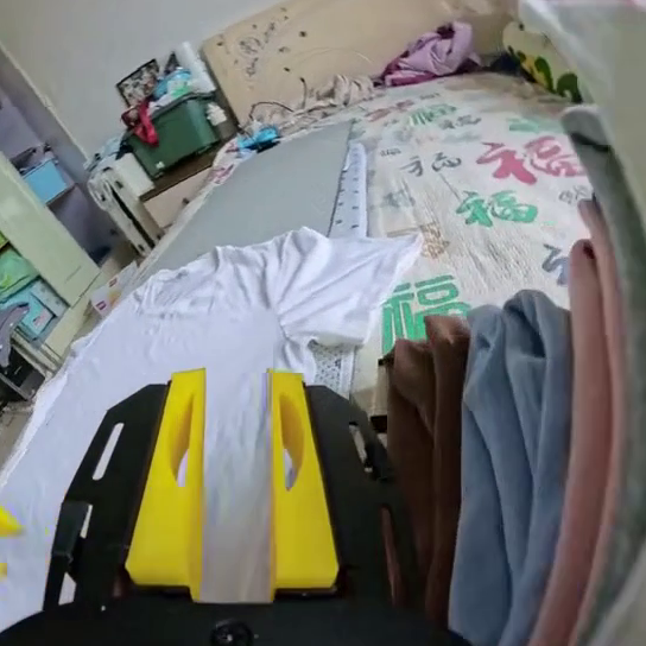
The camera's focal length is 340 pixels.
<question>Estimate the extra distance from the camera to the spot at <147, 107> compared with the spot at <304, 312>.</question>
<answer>Roughly 116.7 centimetres farther from the camera.</answer>
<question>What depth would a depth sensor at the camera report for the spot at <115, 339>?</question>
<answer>Around 54.1 centimetres.</answer>
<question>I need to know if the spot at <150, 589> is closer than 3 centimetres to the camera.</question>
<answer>no</answer>
